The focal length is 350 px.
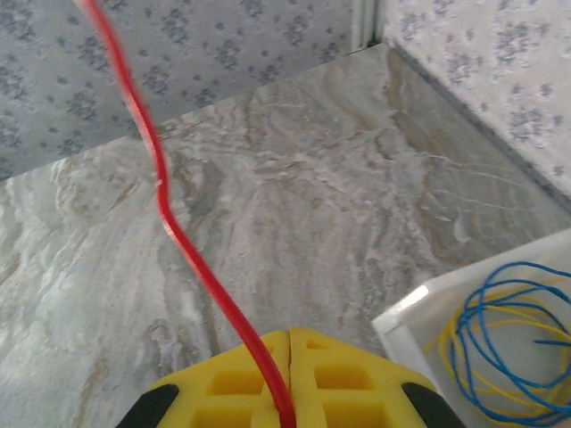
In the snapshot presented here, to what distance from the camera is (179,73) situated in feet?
1.752

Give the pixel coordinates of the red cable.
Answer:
(192, 258)

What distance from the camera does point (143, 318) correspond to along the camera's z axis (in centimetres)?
35.7

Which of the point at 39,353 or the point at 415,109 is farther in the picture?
the point at 415,109

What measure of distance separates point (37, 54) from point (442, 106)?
0.533m

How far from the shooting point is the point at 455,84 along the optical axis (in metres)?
0.463

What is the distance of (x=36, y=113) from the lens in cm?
49.9

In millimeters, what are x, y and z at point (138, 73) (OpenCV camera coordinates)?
(-219, -208, 511)

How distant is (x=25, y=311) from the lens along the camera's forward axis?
379mm

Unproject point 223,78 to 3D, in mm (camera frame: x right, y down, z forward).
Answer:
(-104, -223, 570)

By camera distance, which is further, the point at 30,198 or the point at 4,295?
the point at 30,198

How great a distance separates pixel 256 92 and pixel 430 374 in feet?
1.428

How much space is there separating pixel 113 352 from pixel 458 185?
0.406m

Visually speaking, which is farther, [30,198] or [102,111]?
[102,111]

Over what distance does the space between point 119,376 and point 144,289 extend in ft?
0.286

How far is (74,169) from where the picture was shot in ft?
1.606

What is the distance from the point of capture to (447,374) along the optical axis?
0.279 metres

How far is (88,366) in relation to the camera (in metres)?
0.338

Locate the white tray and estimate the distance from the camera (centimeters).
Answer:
(428, 308), 28.1 centimeters
